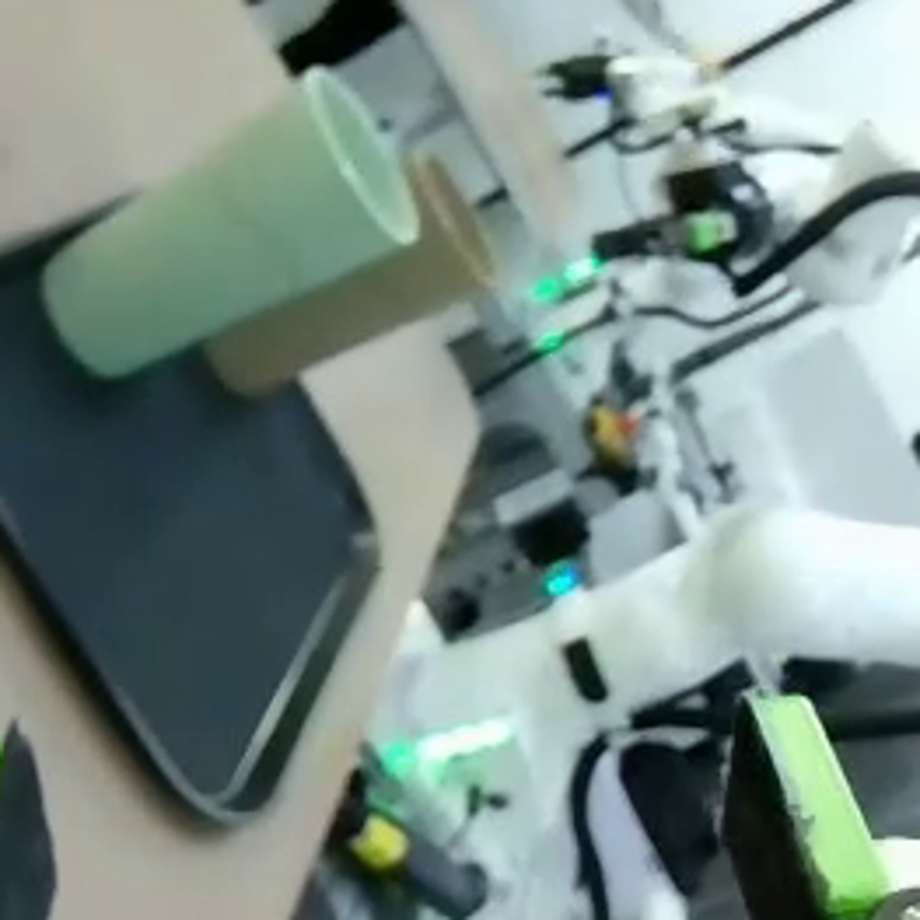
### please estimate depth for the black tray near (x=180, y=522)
23.5 in.

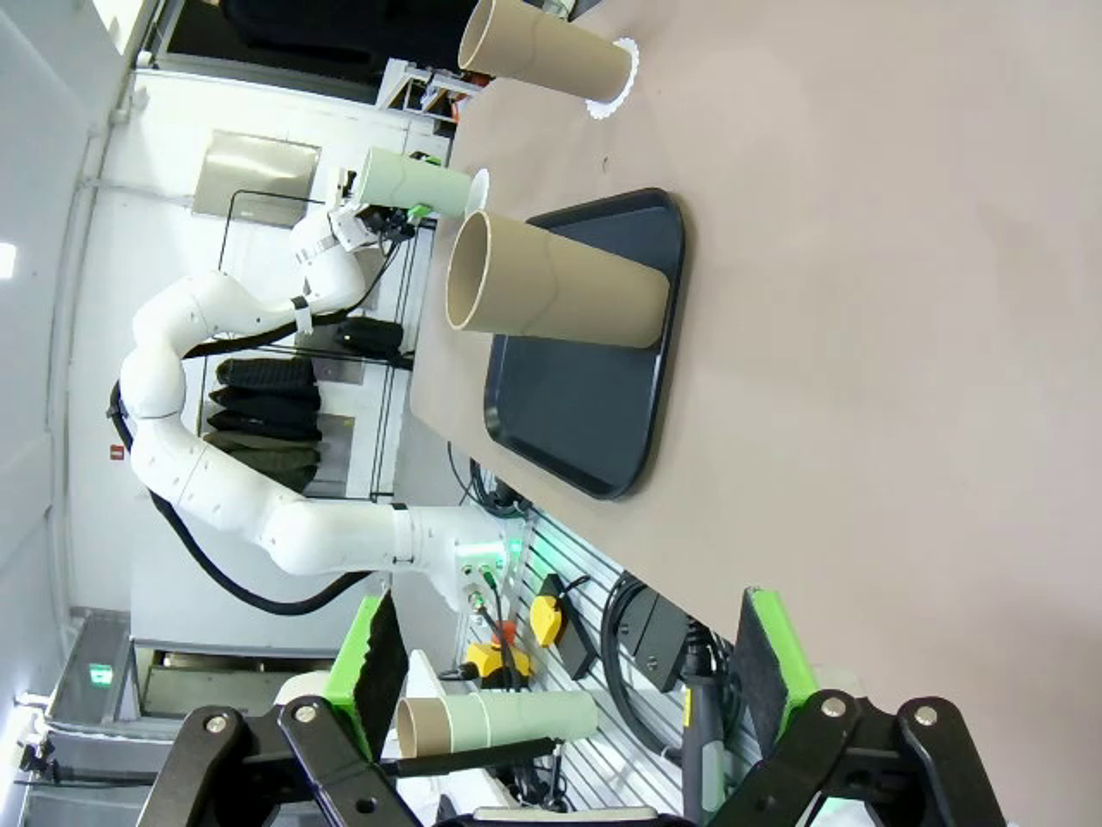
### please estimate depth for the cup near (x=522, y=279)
15.8 in.

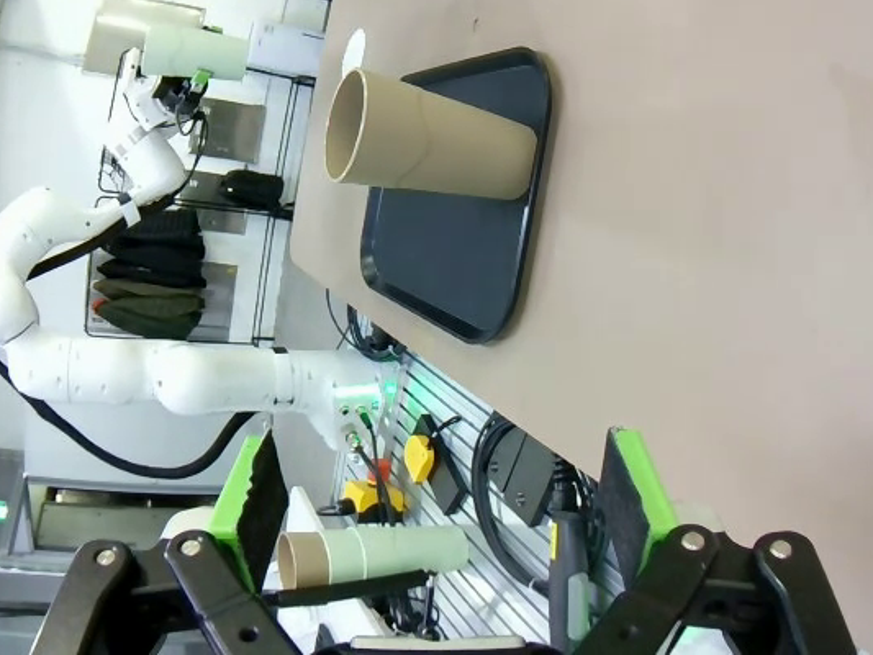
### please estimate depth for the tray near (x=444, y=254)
23.5 in.

